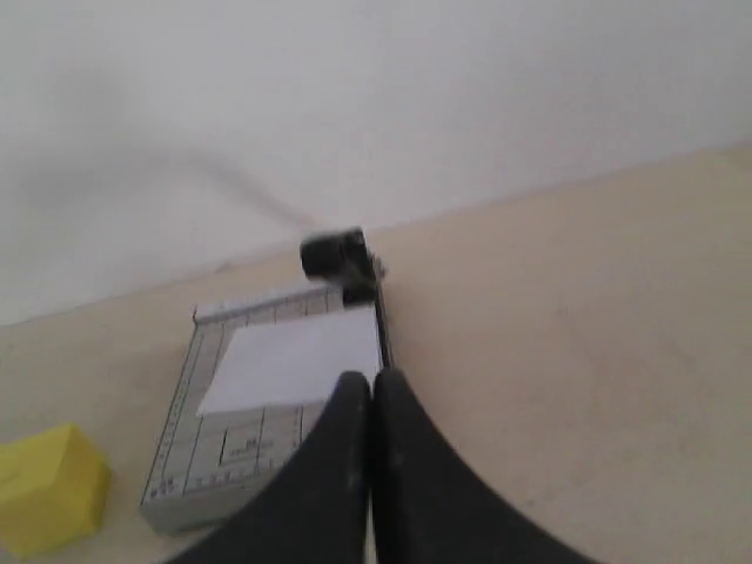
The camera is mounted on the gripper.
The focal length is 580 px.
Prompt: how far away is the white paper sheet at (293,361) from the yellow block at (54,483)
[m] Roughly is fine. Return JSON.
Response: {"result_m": 0.18}

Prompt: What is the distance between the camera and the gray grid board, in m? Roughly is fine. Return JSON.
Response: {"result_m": 0.40}

